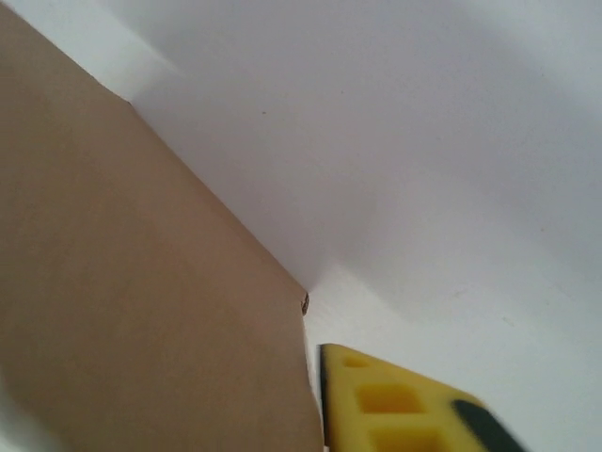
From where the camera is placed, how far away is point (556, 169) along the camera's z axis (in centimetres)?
19.2

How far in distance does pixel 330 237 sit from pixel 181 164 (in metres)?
0.094

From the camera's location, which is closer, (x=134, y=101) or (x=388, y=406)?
(x=388, y=406)

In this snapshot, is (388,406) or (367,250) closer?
(388,406)

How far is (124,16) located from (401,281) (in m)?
0.218

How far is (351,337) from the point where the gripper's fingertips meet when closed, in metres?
0.119

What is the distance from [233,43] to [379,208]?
12.3 cm

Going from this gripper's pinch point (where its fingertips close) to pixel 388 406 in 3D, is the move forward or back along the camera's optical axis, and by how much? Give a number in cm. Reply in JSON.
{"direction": "back", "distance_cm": 2.0}

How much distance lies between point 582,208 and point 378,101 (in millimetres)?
122

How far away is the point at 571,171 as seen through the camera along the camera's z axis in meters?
0.191

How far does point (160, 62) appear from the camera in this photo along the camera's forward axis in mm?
209

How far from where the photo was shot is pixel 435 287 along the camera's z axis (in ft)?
0.658

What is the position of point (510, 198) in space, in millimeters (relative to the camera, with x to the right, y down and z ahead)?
(111, -15, 195)

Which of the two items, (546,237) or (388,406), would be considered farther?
(546,237)

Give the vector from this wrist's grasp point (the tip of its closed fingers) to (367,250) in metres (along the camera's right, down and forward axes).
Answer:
(0.034, -0.022, 0.109)

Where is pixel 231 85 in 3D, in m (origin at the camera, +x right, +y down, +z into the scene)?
(-0.040, -0.079, 0.206)

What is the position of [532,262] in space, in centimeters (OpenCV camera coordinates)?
(12.3, 2.0, 19.5)

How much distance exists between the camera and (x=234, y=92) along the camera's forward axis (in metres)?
0.206

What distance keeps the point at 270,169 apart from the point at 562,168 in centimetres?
15.6

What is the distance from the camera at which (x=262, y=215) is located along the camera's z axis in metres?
0.207

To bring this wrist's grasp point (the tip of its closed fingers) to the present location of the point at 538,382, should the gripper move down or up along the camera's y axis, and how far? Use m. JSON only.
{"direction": "down", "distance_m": 0.050}

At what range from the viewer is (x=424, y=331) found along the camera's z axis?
7.96 inches

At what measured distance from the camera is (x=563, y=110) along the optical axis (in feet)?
0.624

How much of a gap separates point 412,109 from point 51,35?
8.41 inches

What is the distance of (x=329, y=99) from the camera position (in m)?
0.201
